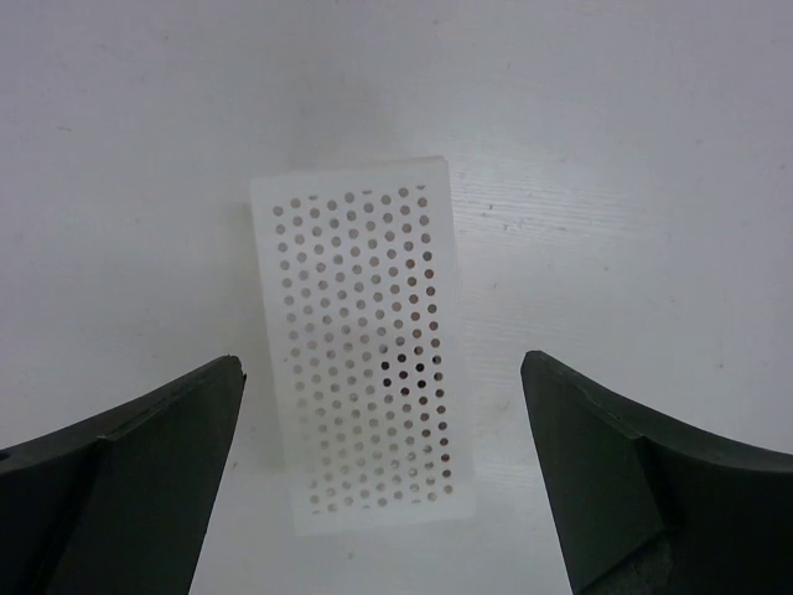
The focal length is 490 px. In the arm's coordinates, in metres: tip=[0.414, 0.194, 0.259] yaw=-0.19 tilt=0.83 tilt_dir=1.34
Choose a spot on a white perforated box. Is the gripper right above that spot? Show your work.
White perforated box: at (356, 242)
Spot straight below the gripper: (380, 329)
Gap right in the image ≈ -0.013 m
Gap up in the image ≈ 0.045 m
Image right, in the arm's axes = (cos(yaw), sin(yaw)) = (cos(-0.19), sin(-0.19)) = (0.982, -0.189)
Image up, in the arm's axes = (-sin(yaw), cos(yaw)) = (0.189, 0.982)
Move = gap right × image right + gap up × image up = -0.013 × (0.982, -0.189) + 0.045 × (0.189, 0.982) = (-0.004, 0.047) m
Target = tip + move = (0.414, 0.194) + (-0.004, 0.047) = (0.410, 0.241) m
Distance to move = √((-0.004)² + 0.047²) = 0.047 m
Lined up (within 0.02 m)? 0.047 ≥ 0.02, so no
